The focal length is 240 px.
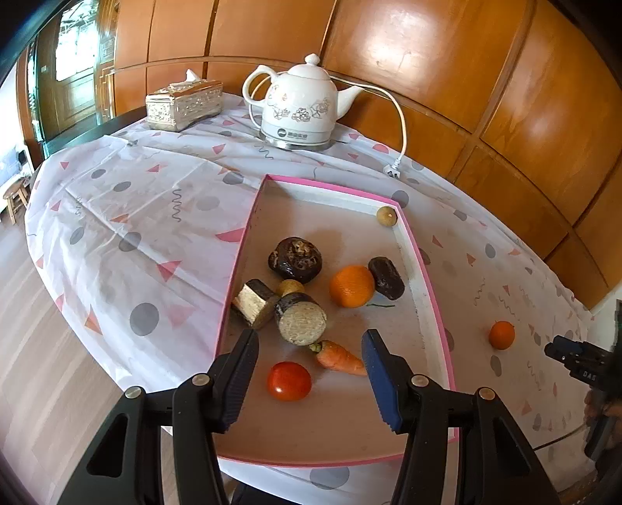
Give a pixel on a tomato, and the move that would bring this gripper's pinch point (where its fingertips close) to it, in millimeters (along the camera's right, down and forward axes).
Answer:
(289,381), offset (-13, 38, 15)

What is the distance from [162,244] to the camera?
21.8cm

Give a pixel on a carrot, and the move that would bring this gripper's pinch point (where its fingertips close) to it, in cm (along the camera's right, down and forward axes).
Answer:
[338,356], offset (2.2, 2.8, 3.6)

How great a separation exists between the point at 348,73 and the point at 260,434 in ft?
2.03

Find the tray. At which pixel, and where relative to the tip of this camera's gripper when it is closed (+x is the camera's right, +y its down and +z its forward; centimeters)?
(424, 295), offset (11.9, -0.9, 9.5)

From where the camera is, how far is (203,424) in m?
0.05

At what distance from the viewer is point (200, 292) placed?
7.72 inches

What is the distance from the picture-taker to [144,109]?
1.648ft

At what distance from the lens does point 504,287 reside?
0.33 metres

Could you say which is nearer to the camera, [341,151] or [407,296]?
[407,296]

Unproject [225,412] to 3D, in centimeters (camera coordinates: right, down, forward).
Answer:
(-2.6, 4.4, 6.2)

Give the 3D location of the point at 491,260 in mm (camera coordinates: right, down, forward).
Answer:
(351, -20, 361)

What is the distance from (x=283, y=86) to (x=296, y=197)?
0.24m

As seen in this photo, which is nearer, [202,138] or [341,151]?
[202,138]

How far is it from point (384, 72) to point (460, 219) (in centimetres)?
34.7

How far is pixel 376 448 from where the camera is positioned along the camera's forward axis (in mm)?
142

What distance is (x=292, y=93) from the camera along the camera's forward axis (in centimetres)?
33.4

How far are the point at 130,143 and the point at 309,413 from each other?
558 millimetres

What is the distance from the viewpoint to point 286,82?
0.33 metres

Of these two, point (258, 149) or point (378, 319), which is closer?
point (378, 319)
